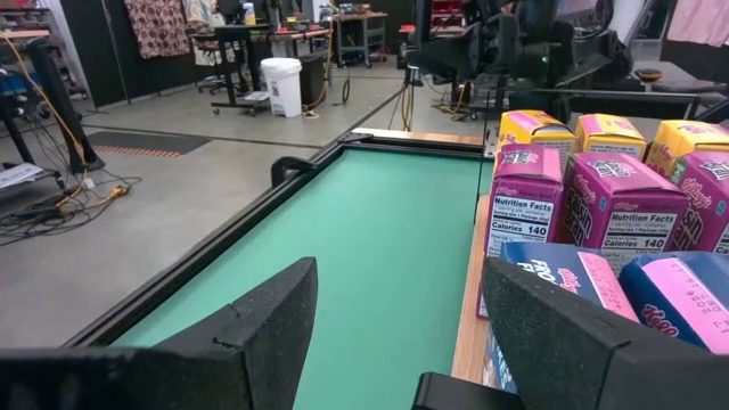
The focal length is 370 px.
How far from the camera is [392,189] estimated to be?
1.944 feet

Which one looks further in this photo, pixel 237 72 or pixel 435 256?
pixel 237 72

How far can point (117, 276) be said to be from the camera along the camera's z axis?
1.557m

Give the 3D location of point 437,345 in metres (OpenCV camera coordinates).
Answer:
(0.062, 0.122, 0.326)

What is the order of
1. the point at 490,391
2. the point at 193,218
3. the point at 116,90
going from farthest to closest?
the point at 116,90, the point at 193,218, the point at 490,391

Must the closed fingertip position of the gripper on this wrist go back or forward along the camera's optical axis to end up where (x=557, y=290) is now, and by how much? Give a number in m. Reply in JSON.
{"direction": "back", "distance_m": 0.029}

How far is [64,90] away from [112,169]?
56.5 centimetres

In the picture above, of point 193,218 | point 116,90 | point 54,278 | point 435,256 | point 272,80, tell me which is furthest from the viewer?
point 116,90

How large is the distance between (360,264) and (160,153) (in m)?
2.838

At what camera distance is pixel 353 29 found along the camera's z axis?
169.40 inches

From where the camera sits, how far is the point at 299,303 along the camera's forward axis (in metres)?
0.085

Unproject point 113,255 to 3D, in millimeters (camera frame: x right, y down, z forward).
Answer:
(-1167, 218, 1678)

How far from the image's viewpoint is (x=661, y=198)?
0.201 m

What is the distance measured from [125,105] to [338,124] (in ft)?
8.260

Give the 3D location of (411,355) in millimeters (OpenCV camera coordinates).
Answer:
(38, 128, 319)

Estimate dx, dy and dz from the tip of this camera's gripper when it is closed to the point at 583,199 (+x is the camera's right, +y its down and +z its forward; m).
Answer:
(0.130, -0.025, 0.128)

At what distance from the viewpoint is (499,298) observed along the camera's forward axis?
9.4cm

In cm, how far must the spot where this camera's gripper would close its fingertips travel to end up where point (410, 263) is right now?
32.4

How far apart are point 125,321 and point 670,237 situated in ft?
1.435

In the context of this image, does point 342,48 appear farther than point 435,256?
Yes

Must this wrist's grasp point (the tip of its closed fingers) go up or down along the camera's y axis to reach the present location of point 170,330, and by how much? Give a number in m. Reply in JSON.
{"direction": "down", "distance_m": 0.098}

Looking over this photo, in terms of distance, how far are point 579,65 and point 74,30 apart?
167.76 inches

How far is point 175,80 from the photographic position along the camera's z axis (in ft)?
13.486

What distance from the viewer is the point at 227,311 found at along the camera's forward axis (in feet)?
0.232

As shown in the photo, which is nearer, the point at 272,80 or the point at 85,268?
the point at 85,268

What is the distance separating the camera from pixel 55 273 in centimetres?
158.5

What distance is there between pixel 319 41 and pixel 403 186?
3.954m
